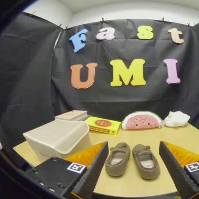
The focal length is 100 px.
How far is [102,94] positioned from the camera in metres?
1.095

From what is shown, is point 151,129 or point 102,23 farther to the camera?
point 102,23

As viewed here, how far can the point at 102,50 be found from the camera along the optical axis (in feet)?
3.593

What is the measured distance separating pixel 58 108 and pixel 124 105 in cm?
82.3

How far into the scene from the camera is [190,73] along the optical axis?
750mm

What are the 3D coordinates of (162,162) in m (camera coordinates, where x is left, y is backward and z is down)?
(-0.215, -0.280, 0.299)

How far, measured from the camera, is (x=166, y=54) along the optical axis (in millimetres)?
845

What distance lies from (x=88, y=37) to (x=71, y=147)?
1.388 m

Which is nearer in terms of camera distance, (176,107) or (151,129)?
(151,129)

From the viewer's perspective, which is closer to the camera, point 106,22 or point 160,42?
point 160,42

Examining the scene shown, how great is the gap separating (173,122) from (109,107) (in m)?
0.643

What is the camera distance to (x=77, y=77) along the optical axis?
3.915 feet

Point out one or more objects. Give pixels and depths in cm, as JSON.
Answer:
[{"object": "closed storage box", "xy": [57, 139], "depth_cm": 32.0}]

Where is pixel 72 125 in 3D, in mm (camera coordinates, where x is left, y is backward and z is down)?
(135, -461, 136)

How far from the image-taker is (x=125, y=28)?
982 millimetres

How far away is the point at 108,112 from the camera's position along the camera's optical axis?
1.078m

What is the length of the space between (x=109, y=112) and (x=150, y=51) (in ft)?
2.874

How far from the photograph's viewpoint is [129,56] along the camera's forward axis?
38.77 inches
